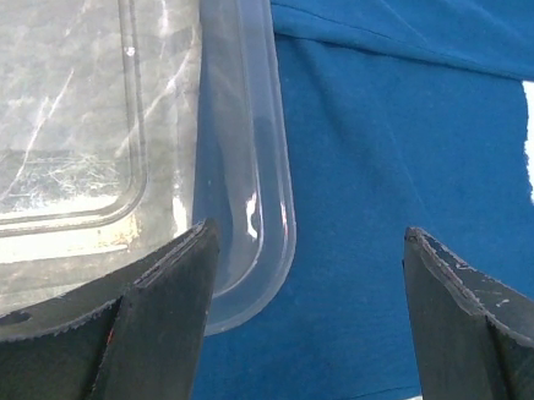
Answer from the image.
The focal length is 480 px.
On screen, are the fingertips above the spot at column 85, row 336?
Yes

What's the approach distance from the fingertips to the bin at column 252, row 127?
About 7.7 cm

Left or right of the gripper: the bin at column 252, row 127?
Left

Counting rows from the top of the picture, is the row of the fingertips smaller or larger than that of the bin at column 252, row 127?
Larger

